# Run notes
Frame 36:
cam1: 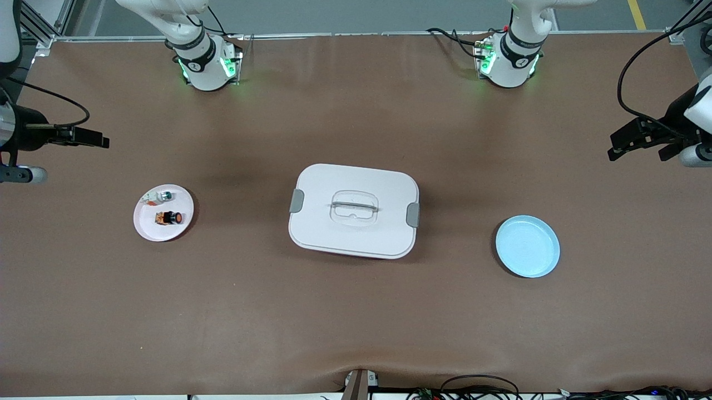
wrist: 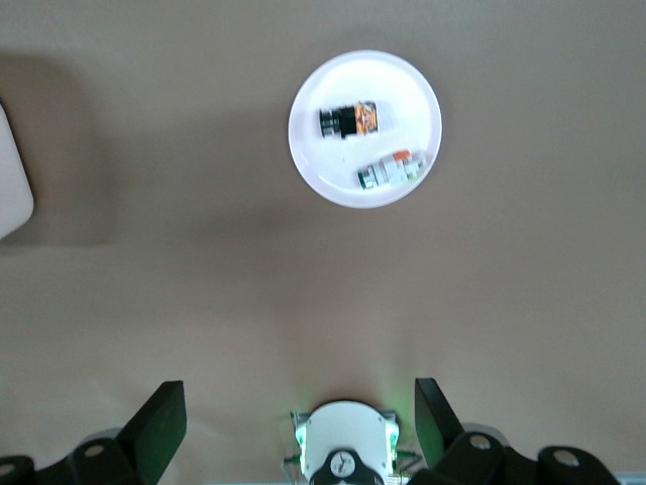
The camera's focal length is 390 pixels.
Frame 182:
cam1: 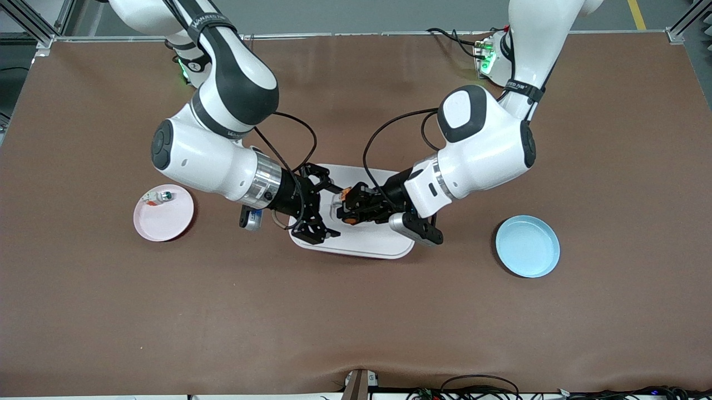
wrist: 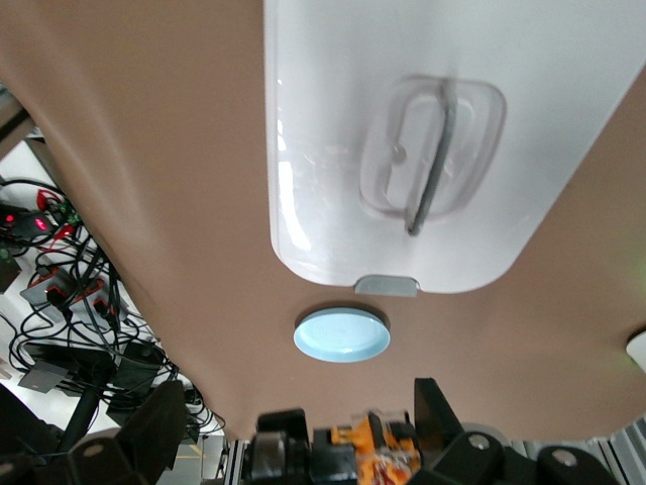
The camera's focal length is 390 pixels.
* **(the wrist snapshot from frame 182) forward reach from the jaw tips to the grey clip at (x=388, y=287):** 24cm.
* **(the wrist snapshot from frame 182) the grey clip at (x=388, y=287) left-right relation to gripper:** Right.
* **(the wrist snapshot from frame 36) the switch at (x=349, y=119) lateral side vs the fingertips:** Right.
